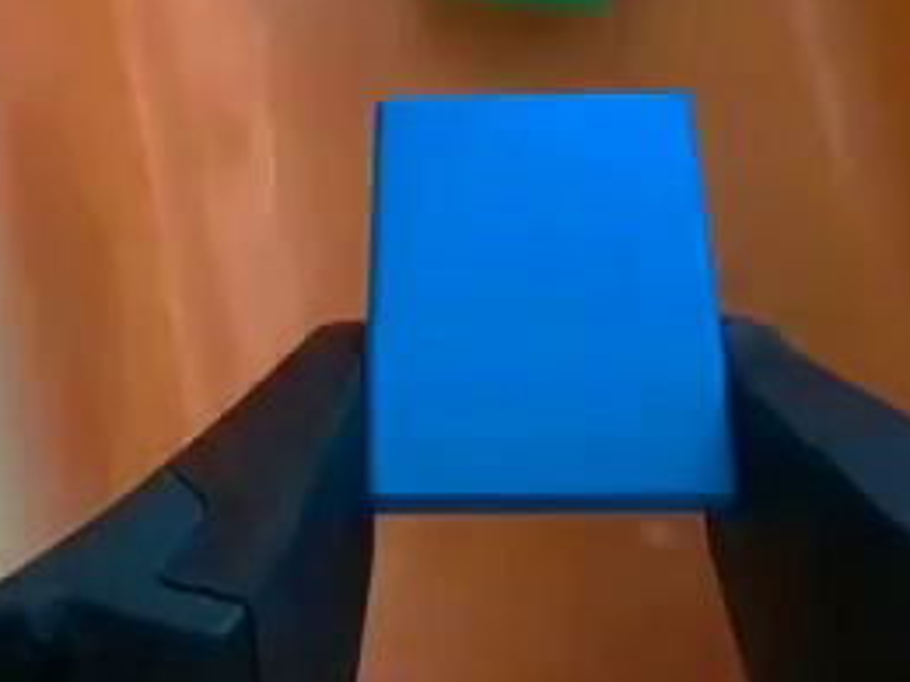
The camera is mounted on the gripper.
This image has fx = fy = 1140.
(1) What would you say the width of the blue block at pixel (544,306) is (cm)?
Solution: 2.9 cm
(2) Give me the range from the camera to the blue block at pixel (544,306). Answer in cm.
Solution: 9.8 cm
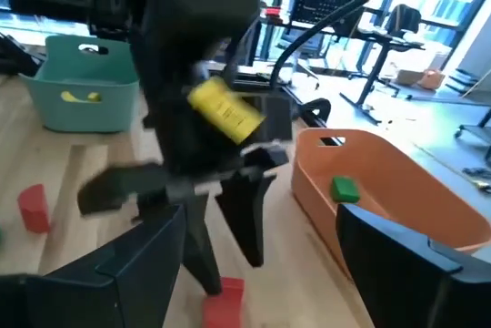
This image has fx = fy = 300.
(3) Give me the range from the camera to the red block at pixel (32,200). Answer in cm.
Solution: 26.8 cm
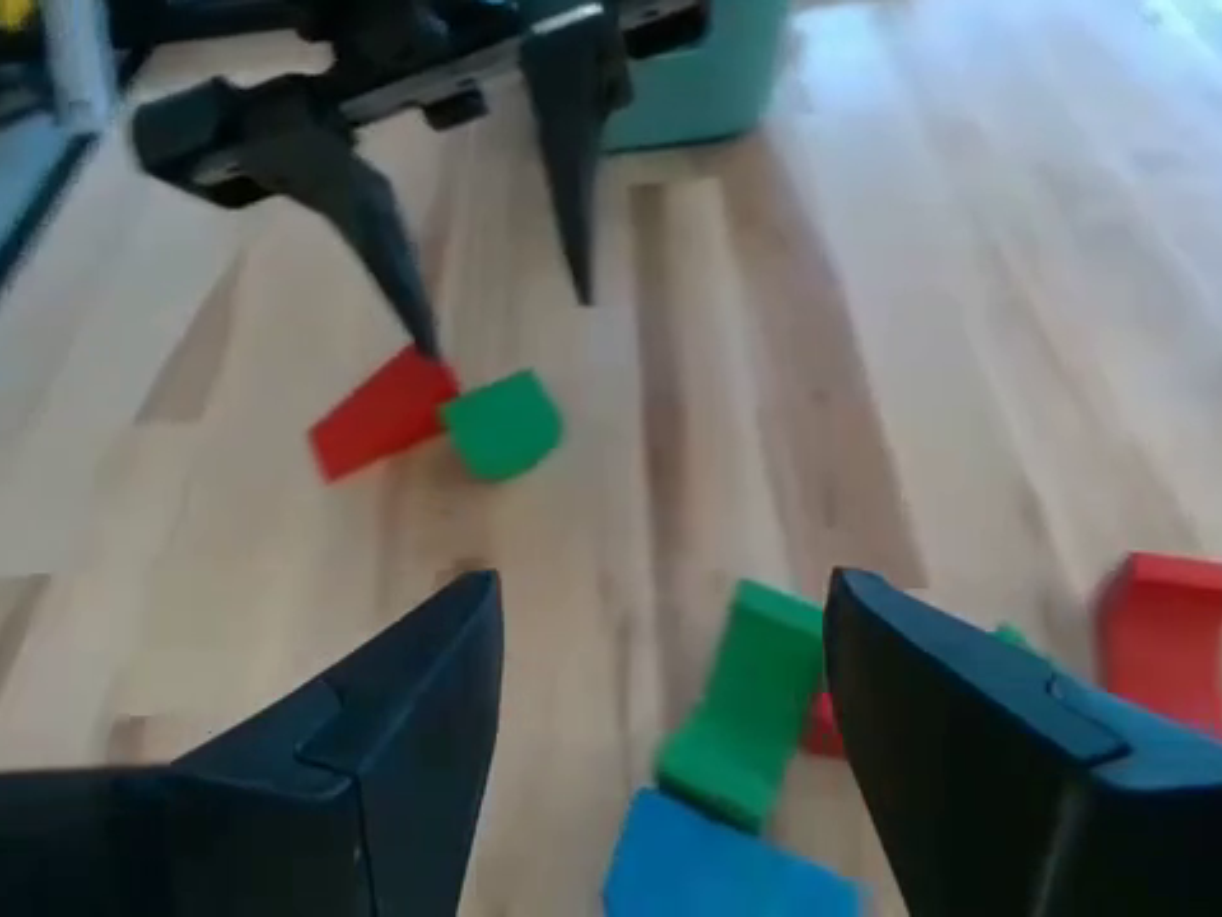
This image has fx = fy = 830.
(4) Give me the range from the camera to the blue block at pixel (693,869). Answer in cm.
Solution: 20.9 cm
